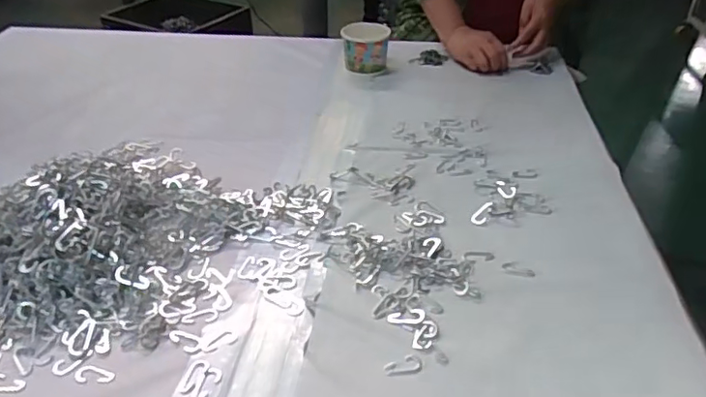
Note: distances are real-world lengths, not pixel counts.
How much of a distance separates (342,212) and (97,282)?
305 millimetres

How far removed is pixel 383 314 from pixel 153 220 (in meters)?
0.322

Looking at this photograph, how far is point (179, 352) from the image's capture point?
57.4 cm

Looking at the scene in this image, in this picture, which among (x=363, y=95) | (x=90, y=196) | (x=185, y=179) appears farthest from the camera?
(x=363, y=95)

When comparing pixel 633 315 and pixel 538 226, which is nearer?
pixel 633 315

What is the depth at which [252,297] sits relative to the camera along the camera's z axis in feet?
2.082

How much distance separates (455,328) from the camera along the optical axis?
589 mm

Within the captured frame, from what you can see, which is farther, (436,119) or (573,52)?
(573,52)

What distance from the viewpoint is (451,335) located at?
58.2 centimetres

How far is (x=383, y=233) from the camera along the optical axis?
0.721 metres

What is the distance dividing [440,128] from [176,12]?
1.104m

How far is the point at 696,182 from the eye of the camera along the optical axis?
226.6cm

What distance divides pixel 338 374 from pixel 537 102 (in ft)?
2.225

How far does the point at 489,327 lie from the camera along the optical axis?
1.927ft

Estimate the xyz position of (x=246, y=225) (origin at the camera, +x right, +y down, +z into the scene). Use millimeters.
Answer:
(-136, 34, 736)

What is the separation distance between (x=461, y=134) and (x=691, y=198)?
178.2 centimetres

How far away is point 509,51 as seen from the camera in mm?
1142

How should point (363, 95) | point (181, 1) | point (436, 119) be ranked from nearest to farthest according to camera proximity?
point (436, 119) → point (363, 95) → point (181, 1)

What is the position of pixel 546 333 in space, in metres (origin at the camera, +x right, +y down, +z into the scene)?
(0.193, 0.135, 0.577)

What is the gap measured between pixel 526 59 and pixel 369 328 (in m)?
0.752

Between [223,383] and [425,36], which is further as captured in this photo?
[425,36]

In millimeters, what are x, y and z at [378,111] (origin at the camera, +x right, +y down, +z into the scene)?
(45, -152, 1014)

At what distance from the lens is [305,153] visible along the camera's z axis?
0.894 metres
